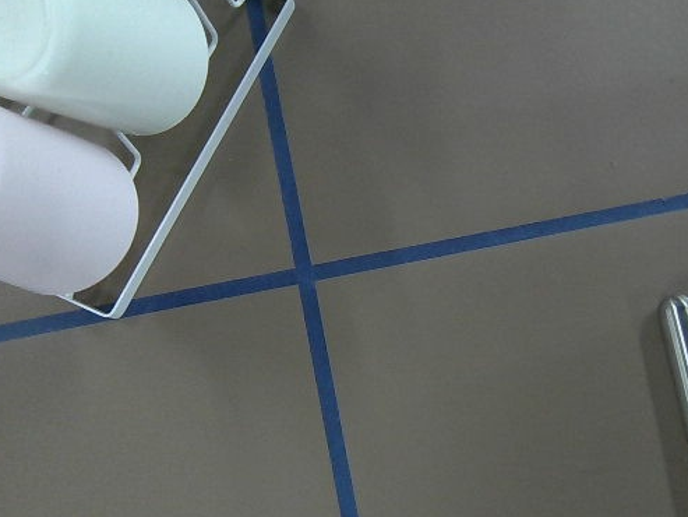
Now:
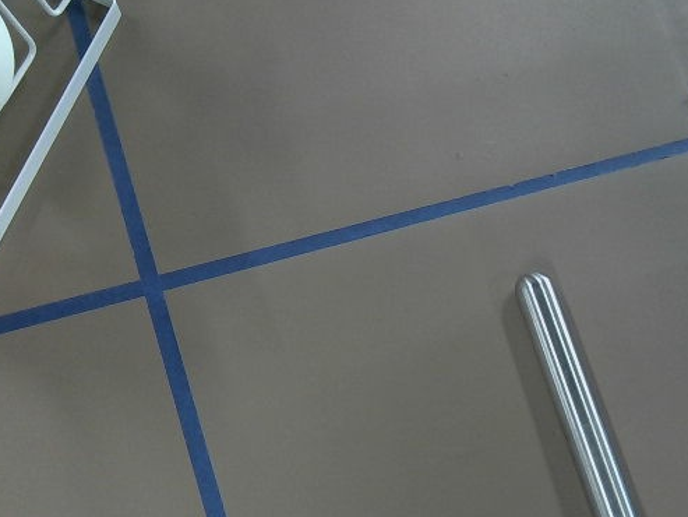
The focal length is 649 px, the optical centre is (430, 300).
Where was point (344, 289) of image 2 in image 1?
[483, 294]
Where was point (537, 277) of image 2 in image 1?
[684, 300]
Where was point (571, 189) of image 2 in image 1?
out of view
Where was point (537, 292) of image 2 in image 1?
[682, 315]
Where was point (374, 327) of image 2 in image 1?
[510, 334]
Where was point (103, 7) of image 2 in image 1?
out of view
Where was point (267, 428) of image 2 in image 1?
[399, 421]
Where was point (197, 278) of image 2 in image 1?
[346, 271]
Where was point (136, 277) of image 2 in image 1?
[291, 265]
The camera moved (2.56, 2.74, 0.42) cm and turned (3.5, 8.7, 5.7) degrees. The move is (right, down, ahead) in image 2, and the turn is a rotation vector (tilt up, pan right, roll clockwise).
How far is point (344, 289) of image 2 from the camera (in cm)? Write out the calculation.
Match in image 1: (483, 294)
Lens distortion: small
With the camera's turn undone = (483, 294) rotated by (-3.5, -8.7, -5.7) degrees = (386, 333)
Shift in y = 333 − 289 = 44 px
Pixels from centre = 333 − 300 = 33 px
Depth = (focal length × move down − pixels from centre × move ahead) / shift = (649 × 2.74 − 33 × 0.42) / 44 = (1778.26 − 13.86) / 44 = 1764.4 / 44 = 40.1 cm
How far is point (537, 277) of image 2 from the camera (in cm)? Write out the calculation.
Match in image 1: (684, 300)
Lens distortion: small
With the camera's turn undone = (684, 300) rotated by (-3.5, -8.7, -5.7) degrees = (577, 319)
Shift in y = 319 − 277 = 42 px
Pixels from centre = 319 − 300 = 19 px
Depth = (focal length × move down − pixels from centre × move ahead) / shift = (649 × 2.74 − 19 × 0.42) / 42 = (1778.26 − 7.98) / 42 = 1770.28 / 42 = 42.1 cm
